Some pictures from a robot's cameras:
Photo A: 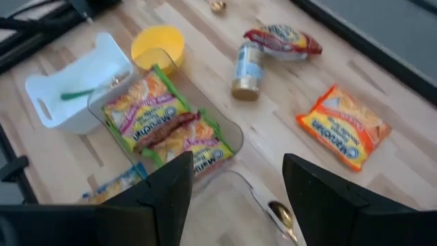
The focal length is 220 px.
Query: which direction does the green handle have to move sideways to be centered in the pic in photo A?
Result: right
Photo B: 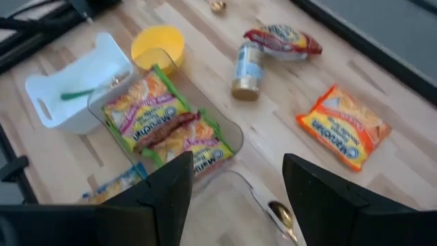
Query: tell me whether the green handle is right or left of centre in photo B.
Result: left
